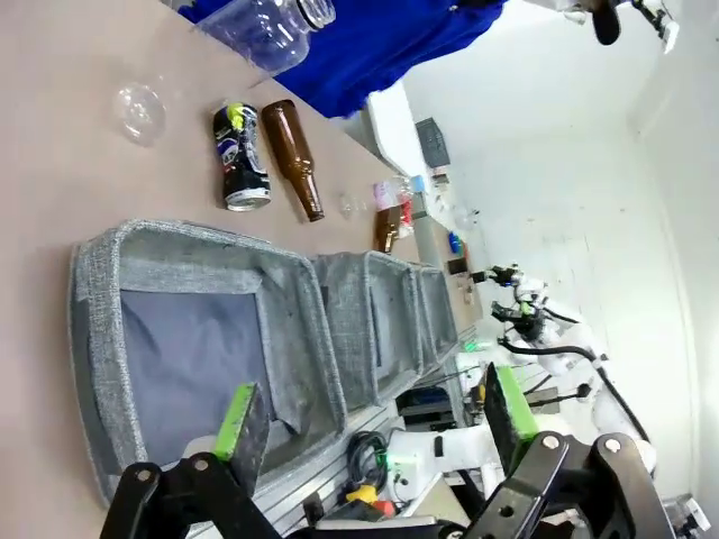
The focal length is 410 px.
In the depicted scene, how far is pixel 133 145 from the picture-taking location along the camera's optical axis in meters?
0.357

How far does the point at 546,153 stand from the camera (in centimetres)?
319.2

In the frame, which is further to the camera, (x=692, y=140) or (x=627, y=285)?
(x=627, y=285)

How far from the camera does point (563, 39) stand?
7.303 ft

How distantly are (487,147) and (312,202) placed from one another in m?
3.188

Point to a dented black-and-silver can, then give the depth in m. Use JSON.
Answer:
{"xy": [240, 156], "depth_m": 0.459}

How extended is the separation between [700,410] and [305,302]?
377.3cm

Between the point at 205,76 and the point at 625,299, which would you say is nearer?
the point at 205,76

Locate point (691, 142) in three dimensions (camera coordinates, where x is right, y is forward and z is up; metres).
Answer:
(2.570, 2.290, 1.038)

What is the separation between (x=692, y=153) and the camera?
2318mm

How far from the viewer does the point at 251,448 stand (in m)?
0.112

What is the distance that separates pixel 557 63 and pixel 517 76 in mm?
332

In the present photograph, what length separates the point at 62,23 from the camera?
0.269 metres

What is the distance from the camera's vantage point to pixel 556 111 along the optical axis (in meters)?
2.927

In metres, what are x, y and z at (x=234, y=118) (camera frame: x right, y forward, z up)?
(-0.153, 0.452, 0.190)

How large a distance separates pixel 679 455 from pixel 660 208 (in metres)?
2.199

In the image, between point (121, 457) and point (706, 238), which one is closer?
point (121, 457)

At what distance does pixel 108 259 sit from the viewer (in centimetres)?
23.4
